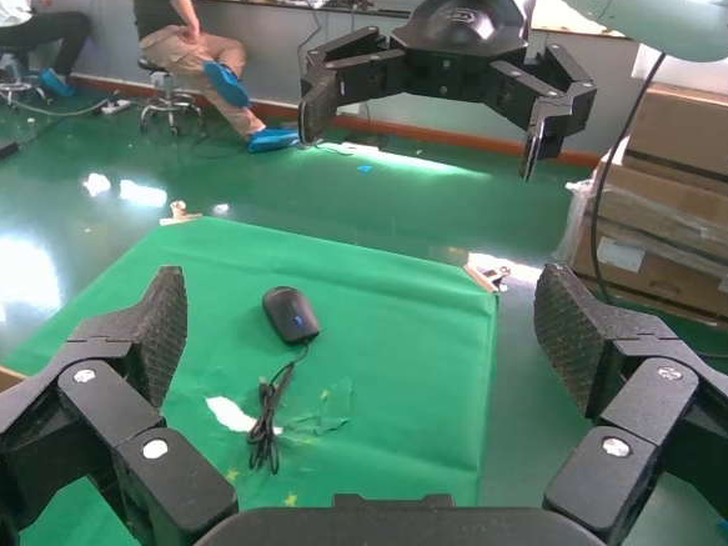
Prompt: Does the photo show a mouse?
Response: yes

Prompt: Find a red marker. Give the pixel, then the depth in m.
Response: can't see any red marker

